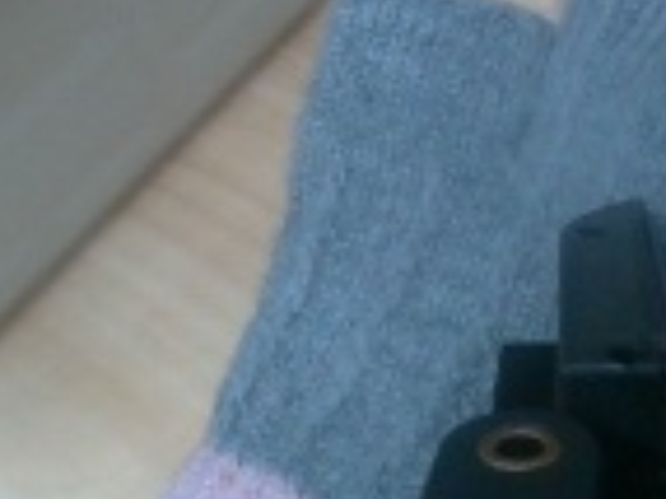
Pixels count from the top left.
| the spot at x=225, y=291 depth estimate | 21.6 centimetres |
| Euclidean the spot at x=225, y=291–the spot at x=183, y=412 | 2.6 centimetres |
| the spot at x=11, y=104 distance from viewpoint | 19.4 centimetres |
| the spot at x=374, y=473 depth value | 14.2 centimetres |
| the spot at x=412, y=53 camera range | 16.4 centimetres |
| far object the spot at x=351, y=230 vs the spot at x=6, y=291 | the spot at x=6, y=291 |
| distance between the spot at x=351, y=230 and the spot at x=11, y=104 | 7.3 centimetres |
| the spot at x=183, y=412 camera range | 20.7 centimetres |
